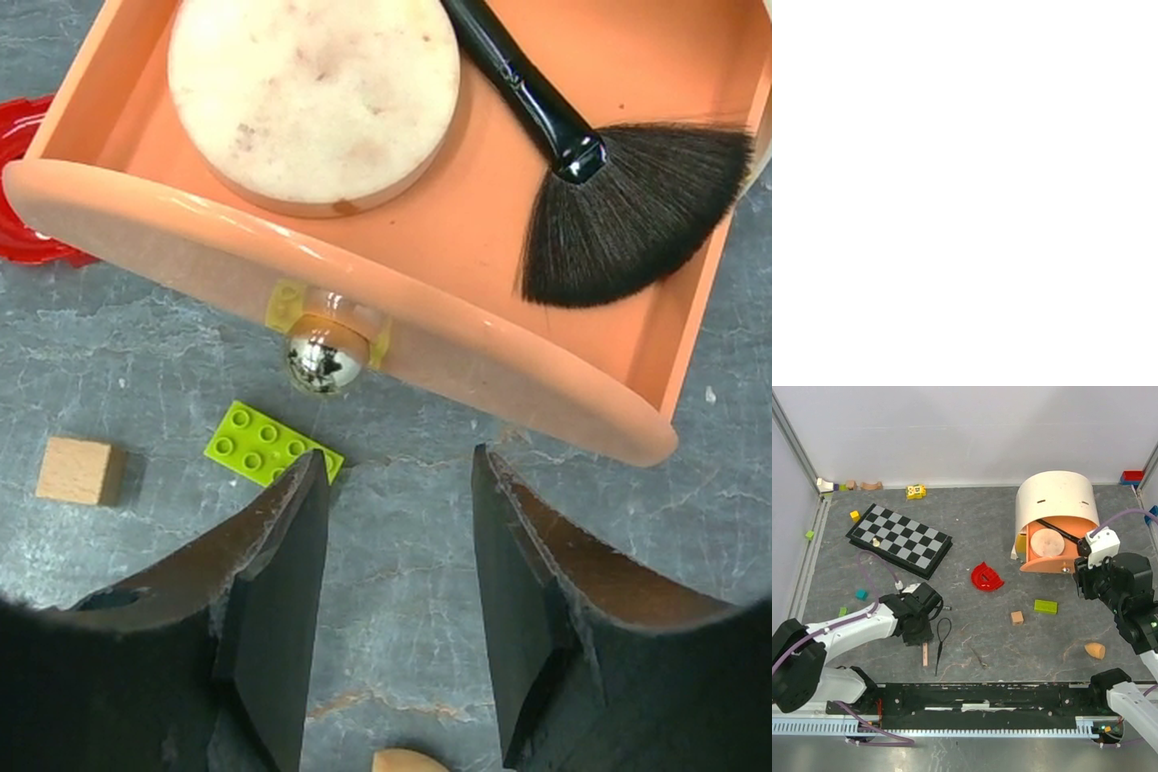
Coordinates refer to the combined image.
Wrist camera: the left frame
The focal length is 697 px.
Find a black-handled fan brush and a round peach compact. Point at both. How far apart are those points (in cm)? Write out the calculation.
Black-handled fan brush: at (629, 211), depth ≈ 21.2 cm
Round peach compact: at (312, 89), depth ≈ 20.9 cm
Gap in the image plane ≈ 10.3 cm
Depth gap = 21.2 - 20.9 = 0.3 cm
Total distance = sqrt(gap in the image plane^2 + depth gap^2) = sqrt(10.3^2 + 0.3^2) = 10.3 cm
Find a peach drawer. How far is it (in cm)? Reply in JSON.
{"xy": [372, 308], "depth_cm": 14.9}
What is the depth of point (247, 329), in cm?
38.3
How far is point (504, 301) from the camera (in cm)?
22.1
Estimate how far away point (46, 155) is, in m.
0.186
